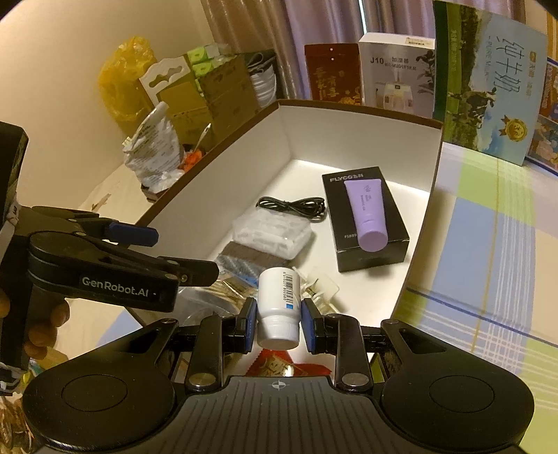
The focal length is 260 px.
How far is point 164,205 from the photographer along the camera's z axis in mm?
257

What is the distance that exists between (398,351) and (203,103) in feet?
3.50

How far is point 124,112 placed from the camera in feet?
3.57

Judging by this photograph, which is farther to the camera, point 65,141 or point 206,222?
point 65,141

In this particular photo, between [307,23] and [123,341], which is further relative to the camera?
[307,23]

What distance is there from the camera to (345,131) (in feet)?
1.08

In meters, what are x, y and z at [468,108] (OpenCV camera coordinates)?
(0.318, -0.222, 0.308)

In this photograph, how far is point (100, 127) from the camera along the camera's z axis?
3.655ft

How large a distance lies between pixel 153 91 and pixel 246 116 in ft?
1.61

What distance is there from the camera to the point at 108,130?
1.17 m

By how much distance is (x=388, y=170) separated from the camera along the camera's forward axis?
33.8 cm

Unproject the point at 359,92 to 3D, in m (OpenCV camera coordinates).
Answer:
(0.157, -0.286, 0.429)

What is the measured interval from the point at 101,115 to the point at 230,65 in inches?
30.89

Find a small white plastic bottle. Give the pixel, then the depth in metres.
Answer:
(279, 303), 0.127 metres

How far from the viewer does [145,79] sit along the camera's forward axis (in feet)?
3.19

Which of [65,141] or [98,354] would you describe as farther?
[65,141]

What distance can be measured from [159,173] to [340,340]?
1.03m

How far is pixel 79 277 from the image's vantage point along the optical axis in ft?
0.30
